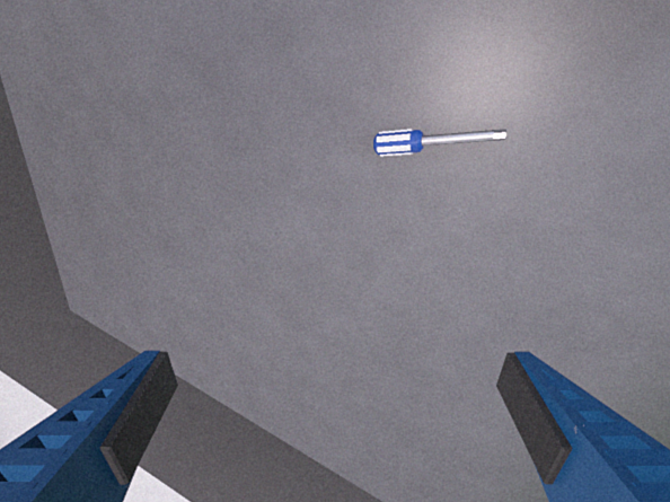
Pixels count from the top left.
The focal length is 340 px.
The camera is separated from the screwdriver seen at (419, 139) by 12.8 inches.
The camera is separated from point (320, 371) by 22.9 inches.
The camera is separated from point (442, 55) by 12.0 inches.
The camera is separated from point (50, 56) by 19.6 inches.
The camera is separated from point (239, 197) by 18.7 inches.
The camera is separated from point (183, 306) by 25.9 inches.
